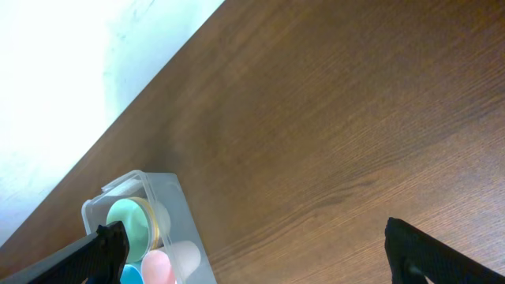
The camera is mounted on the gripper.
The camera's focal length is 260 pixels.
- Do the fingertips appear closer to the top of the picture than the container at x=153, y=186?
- no
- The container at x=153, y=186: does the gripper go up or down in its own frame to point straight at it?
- down
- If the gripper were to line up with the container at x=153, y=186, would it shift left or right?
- left
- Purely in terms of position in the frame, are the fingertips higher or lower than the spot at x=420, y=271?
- higher
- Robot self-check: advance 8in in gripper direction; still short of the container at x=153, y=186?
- yes
